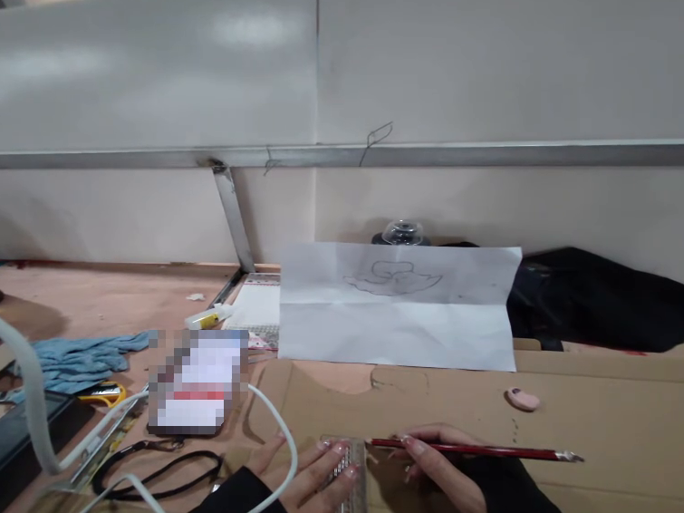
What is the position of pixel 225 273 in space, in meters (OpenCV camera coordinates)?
(-0.242, 0.047, 0.553)

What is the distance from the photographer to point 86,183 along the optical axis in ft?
1.495

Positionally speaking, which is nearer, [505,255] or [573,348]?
[505,255]

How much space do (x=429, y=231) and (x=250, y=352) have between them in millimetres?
379

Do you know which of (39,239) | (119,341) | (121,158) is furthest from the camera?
(39,239)

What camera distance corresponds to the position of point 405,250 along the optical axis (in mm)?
365

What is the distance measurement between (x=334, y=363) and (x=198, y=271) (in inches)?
15.23

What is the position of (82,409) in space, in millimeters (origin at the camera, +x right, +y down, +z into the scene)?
(-306, 237, 269)

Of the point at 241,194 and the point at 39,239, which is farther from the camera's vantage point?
the point at 39,239

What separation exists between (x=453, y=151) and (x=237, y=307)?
43.3 centimetres

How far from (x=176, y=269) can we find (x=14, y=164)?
0.336 metres

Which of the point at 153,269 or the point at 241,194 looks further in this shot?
the point at 153,269

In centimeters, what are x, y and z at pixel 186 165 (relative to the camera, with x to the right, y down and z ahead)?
(-23.5, -17.9, 42.2)

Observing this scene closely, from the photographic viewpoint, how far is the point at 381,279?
379 mm

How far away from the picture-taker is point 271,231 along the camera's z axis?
1.694 ft

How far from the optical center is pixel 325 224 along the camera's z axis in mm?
495

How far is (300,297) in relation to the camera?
36.8 centimetres

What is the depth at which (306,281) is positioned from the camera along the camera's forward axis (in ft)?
1.209

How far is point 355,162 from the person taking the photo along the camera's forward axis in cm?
41.3

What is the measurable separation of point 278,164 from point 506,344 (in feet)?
1.450

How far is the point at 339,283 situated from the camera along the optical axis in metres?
0.375

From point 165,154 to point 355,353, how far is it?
0.463 m

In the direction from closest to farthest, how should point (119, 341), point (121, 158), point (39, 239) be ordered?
point (119, 341) < point (121, 158) < point (39, 239)
